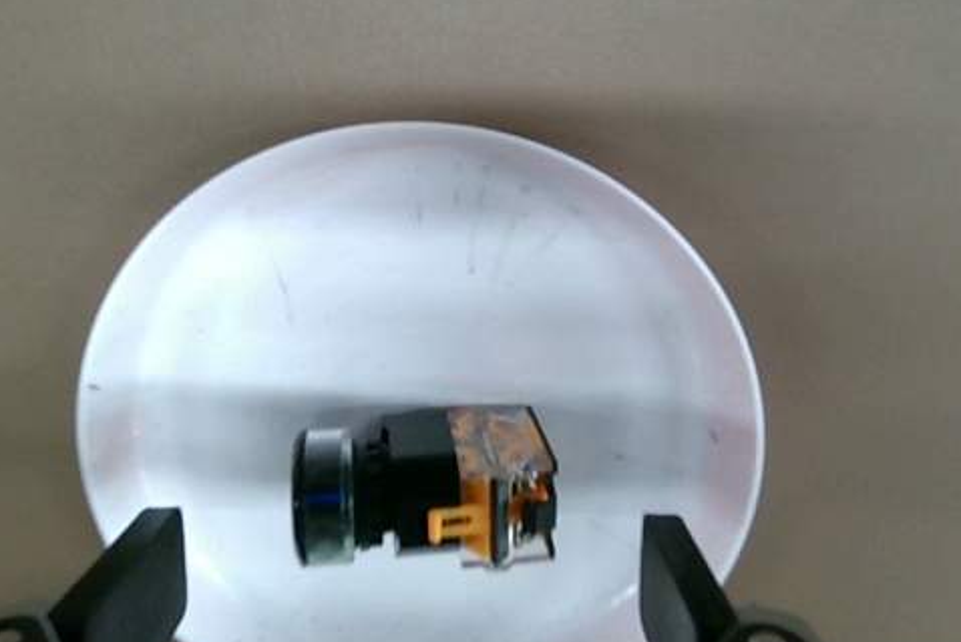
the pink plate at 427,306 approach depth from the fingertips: 6cm
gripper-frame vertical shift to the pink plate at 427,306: up: 4cm
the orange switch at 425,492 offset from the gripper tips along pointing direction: 3cm
